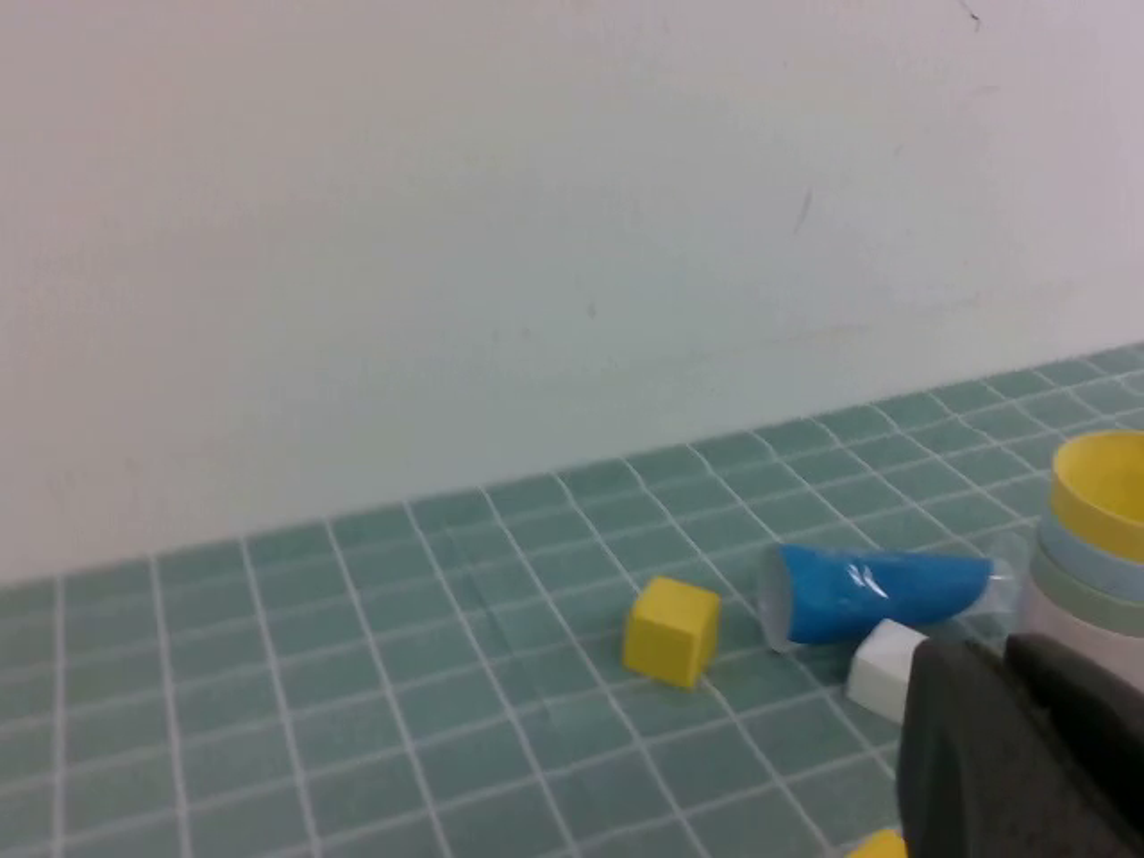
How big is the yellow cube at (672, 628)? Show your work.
Real span ≈ 4.8 cm
Edge pixels: (656, 678), (687, 585)
Span in pixels = √((687 - 656)² + (678 - 585)²) = 98 px
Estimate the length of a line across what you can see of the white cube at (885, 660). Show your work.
Real span ≈ 4.3 cm
Edge pixels: (872, 710), (896, 622)
Span in pixels = √((896 - 872)² + (710 - 622)²) = 91 px
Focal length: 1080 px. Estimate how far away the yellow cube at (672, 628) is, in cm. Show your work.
Distance from the camera = focal length · real span / span in pixels = 1080 · 4.8 / 98 = 52.9 cm
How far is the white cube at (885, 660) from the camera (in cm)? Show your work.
Distance from the camera = focal length · real span / span in pixels = 1080 · 4.3 / 91 = 51.0 cm
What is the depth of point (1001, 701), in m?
0.096
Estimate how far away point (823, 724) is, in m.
0.505
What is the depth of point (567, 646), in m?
0.552
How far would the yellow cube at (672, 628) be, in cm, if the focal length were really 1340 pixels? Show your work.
Distance from the camera = focal length · real span / span in pixels = 1340 · 4.8 / 98 = 65.6 cm
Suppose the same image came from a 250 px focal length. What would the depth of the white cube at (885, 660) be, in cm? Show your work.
Distance from the camera = focal length · real span / span in pixels = 250 · 4.3 / 91 = 11.8 cm
